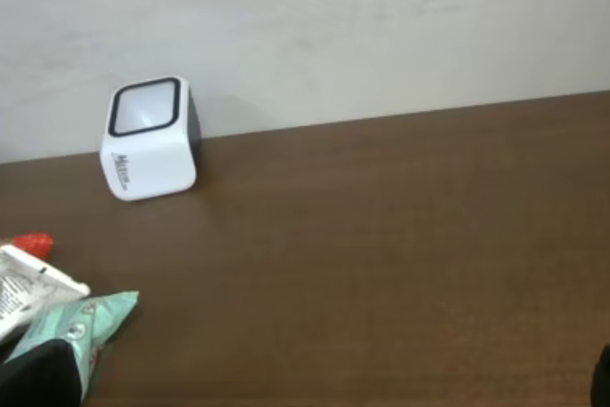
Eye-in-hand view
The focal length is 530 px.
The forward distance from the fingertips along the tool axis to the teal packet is 18.4 centimetres.
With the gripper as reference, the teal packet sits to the left.
